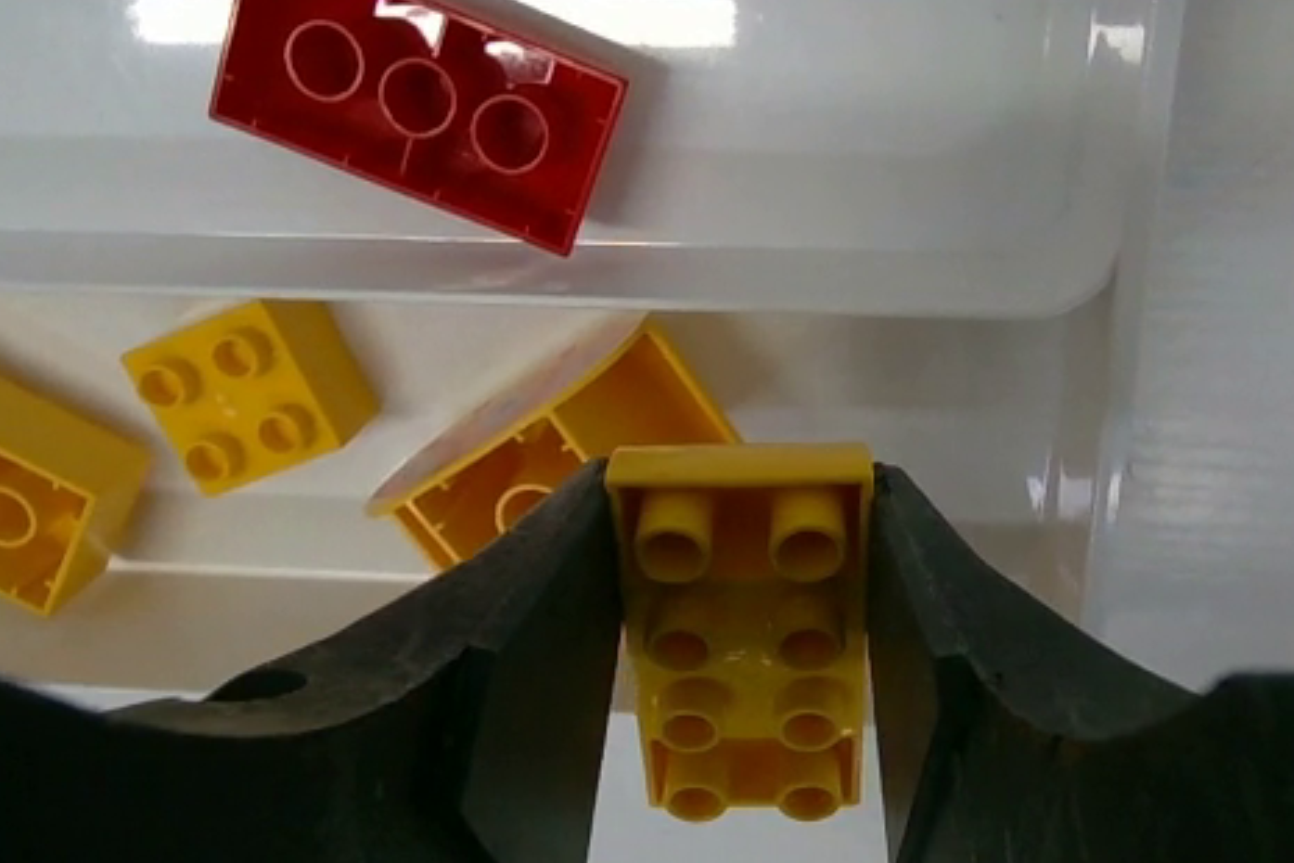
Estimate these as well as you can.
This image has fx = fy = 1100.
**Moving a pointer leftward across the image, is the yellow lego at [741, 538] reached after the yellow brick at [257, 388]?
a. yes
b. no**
b. no

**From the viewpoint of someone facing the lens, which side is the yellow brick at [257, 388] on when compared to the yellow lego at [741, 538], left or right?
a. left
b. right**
b. right

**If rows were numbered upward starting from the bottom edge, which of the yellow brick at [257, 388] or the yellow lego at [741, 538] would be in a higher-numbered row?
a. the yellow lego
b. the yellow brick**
b. the yellow brick

